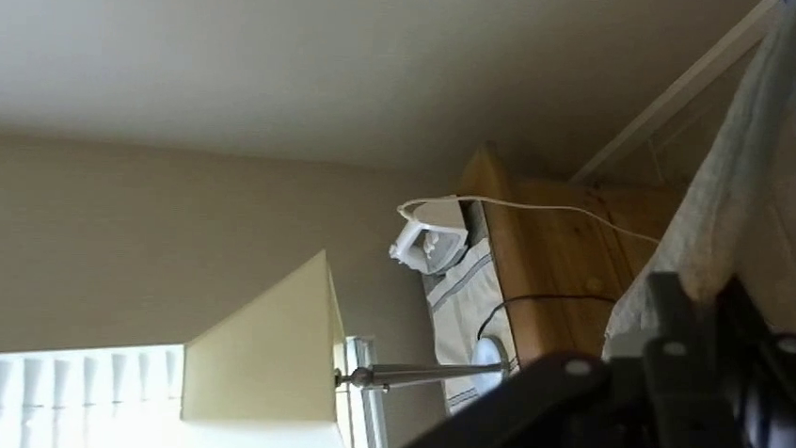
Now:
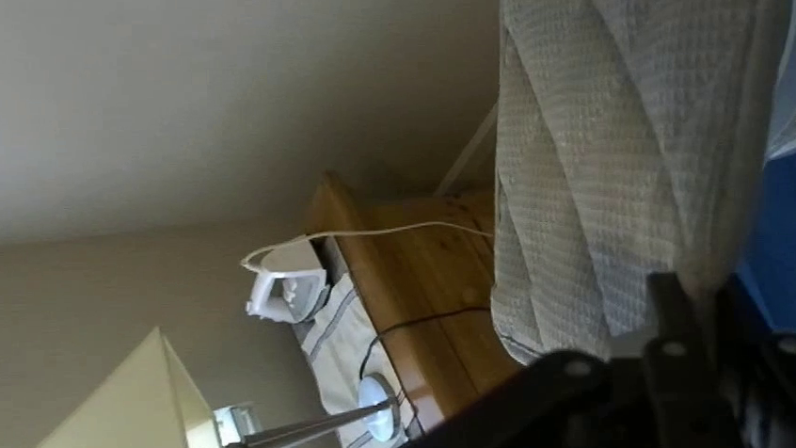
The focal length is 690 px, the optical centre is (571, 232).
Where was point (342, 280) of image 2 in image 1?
[480, 243]
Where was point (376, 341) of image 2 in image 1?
[501, 306]
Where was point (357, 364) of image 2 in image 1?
[477, 324]
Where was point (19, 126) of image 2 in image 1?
[241, 50]
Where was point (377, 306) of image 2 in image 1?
[509, 274]
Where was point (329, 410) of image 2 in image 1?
[441, 361]
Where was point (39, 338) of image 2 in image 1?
[212, 238]
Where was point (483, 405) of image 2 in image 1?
on the gripper
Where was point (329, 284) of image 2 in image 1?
[467, 245]
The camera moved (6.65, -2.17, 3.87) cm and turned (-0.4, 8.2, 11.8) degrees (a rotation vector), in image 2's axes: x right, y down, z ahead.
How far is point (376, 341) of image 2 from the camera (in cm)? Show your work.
Match in image 1: (501, 306)
Lens distortion: small
Corrected for the turn = (501, 306) rotated by (0.4, -8.2, -11.8) degrees = (417, 326)
Parallax in x = 417 − 376 = 41 px
Pixels from centre = 417 − 571 = -154 px
Depth = (focal length × move right − pixels from centre × move ahead) / parallax = (690 × 6.65 − (-154) × 3.87) / 41 = (4588.5 − (-595.98)) / 41 = 5184.48 / 41 = 126.5 cm
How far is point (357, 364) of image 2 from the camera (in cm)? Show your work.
Match in image 1: (477, 324)
Lens distortion: small
Corrected for the turn = (477, 324) rotated by (0.4, -8.2, -11.8) degrees = (396, 350)
Parallax in x = 396 − 357 = 39 px
Pixels from centre = 396 − 571 = -175 px
Depth = (focal length × move right − pixels from centre × move ahead) / parallax = (690 × 6.65 − (-175) × 3.87) / 39 = (4588.5 − (-677.25)) / 39 = 5265.75 / 39 = 135.0 cm
